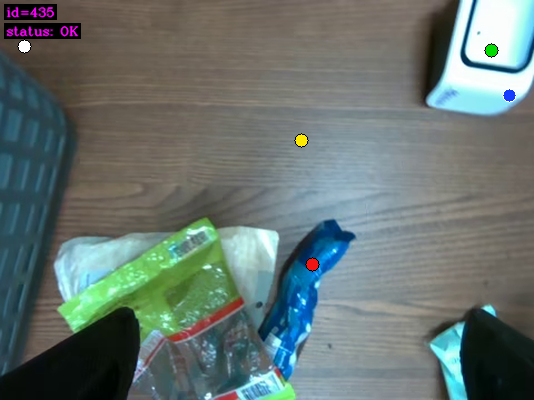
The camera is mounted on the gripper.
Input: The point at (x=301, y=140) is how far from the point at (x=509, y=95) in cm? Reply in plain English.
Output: Somewhere around 22 cm.
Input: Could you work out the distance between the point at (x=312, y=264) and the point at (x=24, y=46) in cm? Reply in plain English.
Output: The distance is about 39 cm.
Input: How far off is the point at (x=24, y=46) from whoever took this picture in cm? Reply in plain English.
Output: 42 cm from the camera.
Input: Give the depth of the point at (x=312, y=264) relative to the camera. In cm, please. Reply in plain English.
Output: Close to 35 cm.
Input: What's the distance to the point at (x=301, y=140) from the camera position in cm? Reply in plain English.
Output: Close to 40 cm.
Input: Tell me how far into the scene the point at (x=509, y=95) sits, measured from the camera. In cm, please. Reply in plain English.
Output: 34 cm, roughly.
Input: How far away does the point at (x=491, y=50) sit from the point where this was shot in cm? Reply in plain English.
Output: Around 33 cm.
